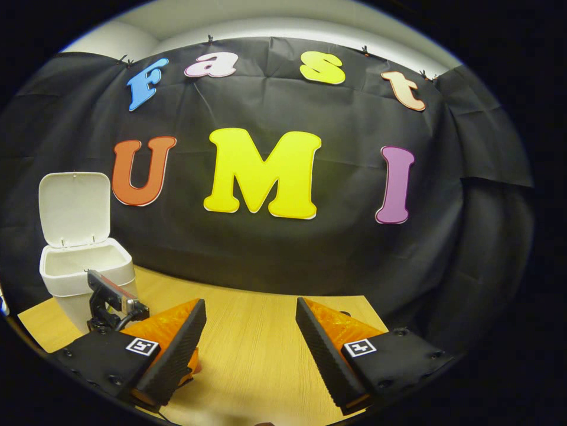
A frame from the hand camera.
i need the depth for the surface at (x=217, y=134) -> 557 millimeters
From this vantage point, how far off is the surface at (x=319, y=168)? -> 563 millimeters
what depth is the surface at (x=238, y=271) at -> 618 millimeters
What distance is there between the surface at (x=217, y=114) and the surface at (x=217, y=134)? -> 99 millimeters
